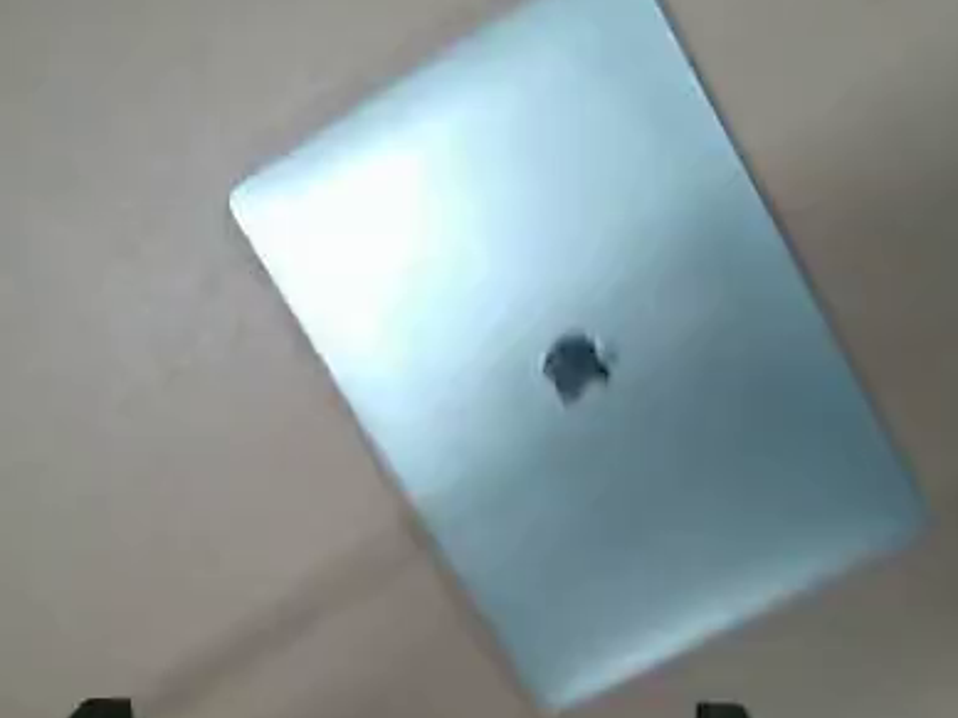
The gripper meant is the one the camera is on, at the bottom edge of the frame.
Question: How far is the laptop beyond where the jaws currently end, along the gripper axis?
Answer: 31.8 centimeters

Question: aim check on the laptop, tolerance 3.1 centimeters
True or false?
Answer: False

